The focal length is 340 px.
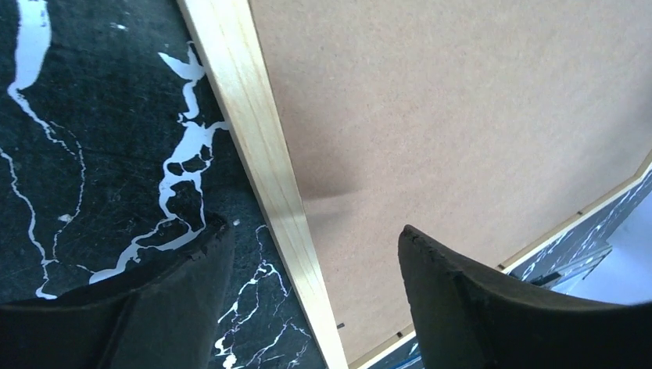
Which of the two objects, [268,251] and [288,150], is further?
[268,251]

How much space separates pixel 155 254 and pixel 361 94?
0.351 feet

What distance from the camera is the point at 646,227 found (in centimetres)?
60.4

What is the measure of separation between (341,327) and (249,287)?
0.11 metres

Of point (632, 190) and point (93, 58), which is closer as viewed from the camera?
point (93, 58)

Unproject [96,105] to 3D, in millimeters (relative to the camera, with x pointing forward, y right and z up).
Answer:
(96, -67, 23)

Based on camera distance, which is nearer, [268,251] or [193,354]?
[193,354]

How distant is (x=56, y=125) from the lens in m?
0.09

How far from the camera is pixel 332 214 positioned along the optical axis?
0.567 ft

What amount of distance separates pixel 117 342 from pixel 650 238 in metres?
0.82

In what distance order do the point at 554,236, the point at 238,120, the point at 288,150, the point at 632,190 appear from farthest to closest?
1. the point at 632,190
2. the point at 554,236
3. the point at 288,150
4. the point at 238,120

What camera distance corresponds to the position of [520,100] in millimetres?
200

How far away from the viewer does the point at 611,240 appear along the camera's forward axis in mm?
654

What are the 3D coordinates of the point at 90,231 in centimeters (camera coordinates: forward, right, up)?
(11.7, -8.4, -1.7)

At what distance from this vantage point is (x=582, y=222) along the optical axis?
438mm

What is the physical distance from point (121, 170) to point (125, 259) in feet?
0.14

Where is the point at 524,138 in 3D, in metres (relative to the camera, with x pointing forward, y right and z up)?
(0.230, 0.134, 0.031)

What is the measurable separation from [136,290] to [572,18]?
0.758 ft

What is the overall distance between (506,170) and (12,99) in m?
0.27

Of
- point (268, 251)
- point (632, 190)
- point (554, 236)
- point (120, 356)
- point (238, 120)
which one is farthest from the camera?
point (632, 190)

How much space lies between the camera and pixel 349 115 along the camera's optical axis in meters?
0.14

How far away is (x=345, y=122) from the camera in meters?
0.14

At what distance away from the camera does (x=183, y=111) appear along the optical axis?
0.11m
